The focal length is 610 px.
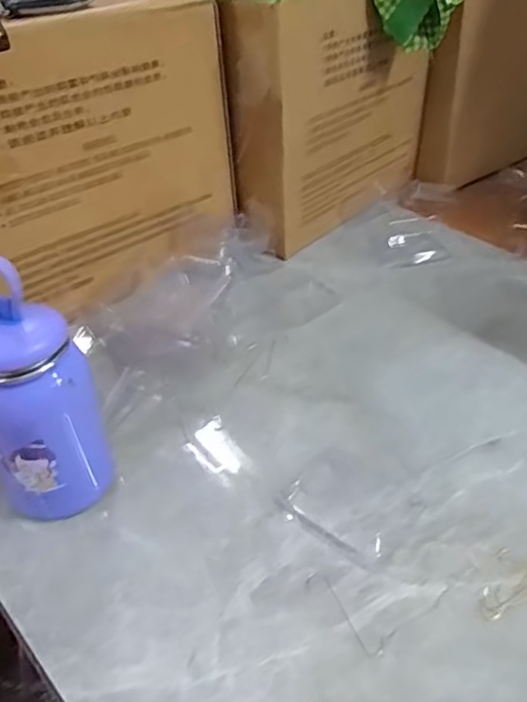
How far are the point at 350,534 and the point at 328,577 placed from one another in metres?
0.04

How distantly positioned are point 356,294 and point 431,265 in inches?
4.05

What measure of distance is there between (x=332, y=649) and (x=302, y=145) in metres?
0.48

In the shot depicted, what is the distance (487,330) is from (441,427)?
150 mm

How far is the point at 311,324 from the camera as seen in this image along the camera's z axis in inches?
24.28

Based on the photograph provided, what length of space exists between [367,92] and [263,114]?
156mm

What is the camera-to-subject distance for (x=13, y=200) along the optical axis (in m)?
0.53

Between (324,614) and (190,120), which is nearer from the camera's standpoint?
(324,614)

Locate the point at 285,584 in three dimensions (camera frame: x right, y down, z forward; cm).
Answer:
(1.6, 15.1, 40.7)

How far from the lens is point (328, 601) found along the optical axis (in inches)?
15.55

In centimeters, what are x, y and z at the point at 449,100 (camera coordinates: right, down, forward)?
(24.7, -33.3, 77.0)

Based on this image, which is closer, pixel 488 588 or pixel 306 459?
pixel 488 588

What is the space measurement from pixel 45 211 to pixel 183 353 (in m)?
0.18

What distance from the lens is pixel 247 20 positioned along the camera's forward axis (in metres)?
0.55

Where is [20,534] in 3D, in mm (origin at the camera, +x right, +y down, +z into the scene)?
(-168, 127, 444)

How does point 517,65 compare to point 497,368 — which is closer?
point 497,368

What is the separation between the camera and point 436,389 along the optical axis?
53.6 cm

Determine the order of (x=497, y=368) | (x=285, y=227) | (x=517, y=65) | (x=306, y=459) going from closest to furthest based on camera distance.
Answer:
(x=306, y=459) < (x=497, y=368) < (x=285, y=227) < (x=517, y=65)

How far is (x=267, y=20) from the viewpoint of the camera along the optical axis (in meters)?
0.53

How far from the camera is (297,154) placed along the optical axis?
63.7 cm

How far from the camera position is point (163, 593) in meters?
0.41

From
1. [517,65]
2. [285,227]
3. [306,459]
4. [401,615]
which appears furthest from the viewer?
[517,65]

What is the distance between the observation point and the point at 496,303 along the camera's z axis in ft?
2.06
